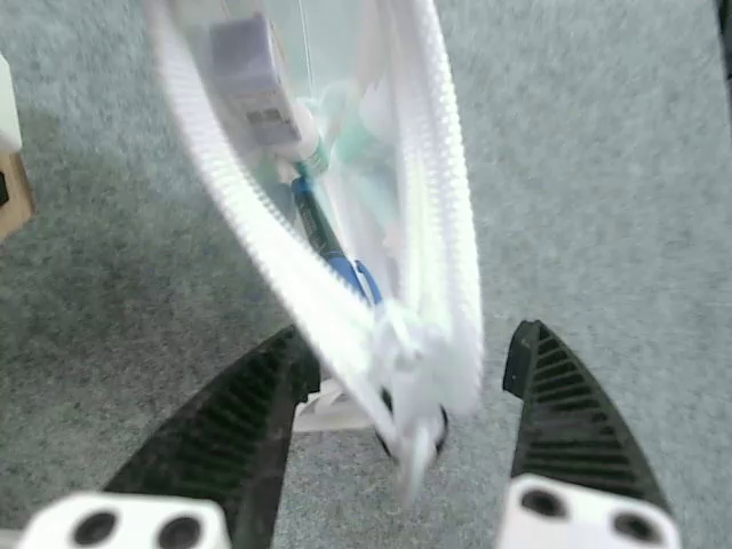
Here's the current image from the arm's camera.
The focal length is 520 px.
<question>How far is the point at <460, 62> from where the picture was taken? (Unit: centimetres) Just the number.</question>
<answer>33.2</answer>
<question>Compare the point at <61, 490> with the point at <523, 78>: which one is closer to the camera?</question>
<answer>point at <61, 490></answer>
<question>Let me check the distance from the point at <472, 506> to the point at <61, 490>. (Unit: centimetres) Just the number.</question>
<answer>23.4</answer>
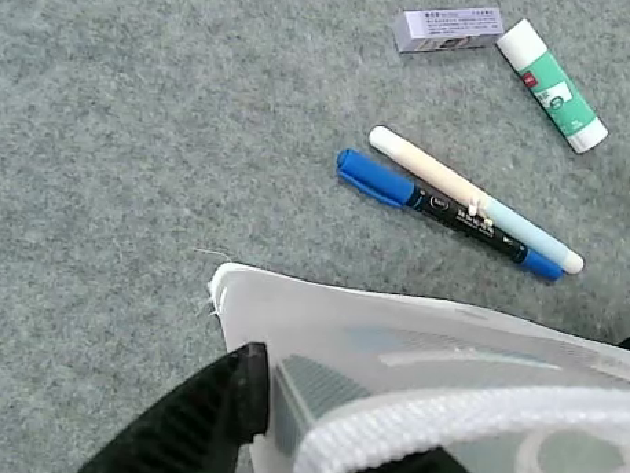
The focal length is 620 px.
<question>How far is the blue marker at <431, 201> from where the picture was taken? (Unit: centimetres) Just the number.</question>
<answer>30.3</answer>
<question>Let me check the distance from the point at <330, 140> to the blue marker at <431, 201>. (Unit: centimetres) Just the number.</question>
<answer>5.7</answer>
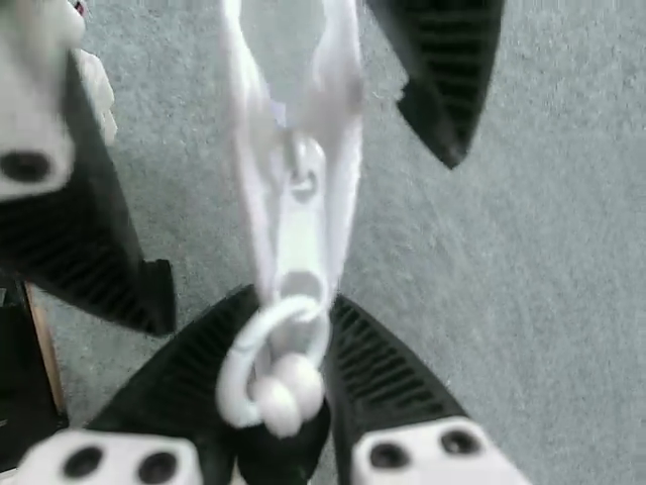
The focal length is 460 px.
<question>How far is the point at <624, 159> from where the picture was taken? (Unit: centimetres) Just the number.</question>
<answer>40.0</answer>
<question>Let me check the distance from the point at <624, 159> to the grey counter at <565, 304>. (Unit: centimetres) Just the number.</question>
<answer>14.3</answer>
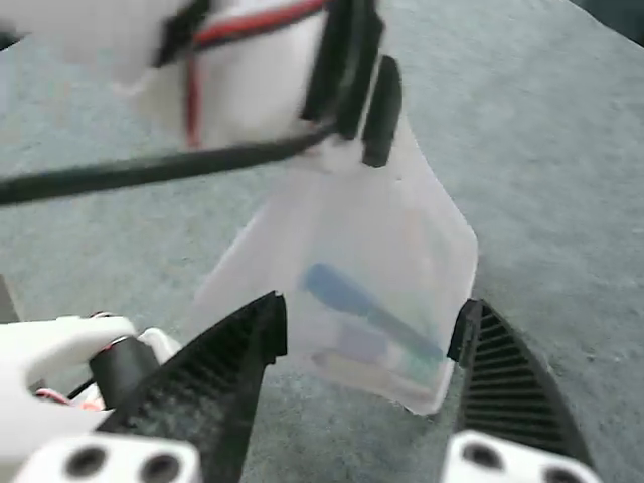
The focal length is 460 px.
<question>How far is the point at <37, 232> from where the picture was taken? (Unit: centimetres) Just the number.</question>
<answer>41.3</answer>
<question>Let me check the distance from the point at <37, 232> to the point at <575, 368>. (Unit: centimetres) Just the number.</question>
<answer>44.7</answer>
